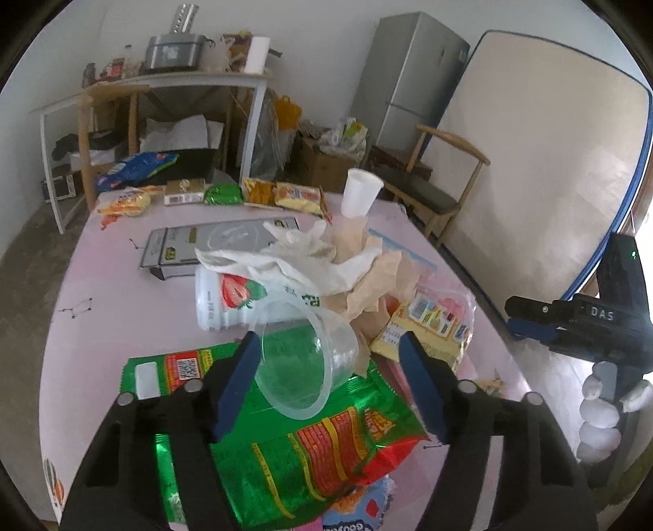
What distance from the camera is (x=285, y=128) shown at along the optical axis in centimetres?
152.8

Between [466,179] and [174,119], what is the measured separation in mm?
2044

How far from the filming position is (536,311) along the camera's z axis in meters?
0.147

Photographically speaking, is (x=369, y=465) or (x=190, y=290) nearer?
(x=369, y=465)

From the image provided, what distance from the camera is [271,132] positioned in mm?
1388

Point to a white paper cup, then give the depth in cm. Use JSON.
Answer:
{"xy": [361, 198], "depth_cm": 44.7}

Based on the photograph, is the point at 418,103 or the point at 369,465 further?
the point at 418,103

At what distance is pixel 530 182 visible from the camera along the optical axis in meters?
0.957

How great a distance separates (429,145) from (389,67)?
69.2cm

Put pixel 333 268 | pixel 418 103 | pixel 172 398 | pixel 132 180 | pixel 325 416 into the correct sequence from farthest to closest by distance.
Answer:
1. pixel 418 103
2. pixel 132 180
3. pixel 333 268
4. pixel 325 416
5. pixel 172 398

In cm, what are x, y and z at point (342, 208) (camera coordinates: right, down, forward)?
(3.0, -13.1, 47.9)

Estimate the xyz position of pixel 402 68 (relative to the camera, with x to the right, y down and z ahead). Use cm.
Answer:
(52.1, -143.5, 124.4)

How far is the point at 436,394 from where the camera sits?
0.229 feet

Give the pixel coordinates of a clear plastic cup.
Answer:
(304,364)

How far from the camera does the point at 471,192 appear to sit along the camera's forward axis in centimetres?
132.1

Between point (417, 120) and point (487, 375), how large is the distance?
1910 mm

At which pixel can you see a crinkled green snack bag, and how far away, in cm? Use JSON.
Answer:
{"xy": [286, 441], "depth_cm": 14.3}

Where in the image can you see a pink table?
(102, 311)

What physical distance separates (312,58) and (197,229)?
2.089 meters

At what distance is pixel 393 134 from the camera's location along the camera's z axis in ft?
5.337

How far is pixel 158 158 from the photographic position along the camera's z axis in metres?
0.568

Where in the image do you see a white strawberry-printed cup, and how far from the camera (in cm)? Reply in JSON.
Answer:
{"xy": [229, 296], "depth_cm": 19.6}
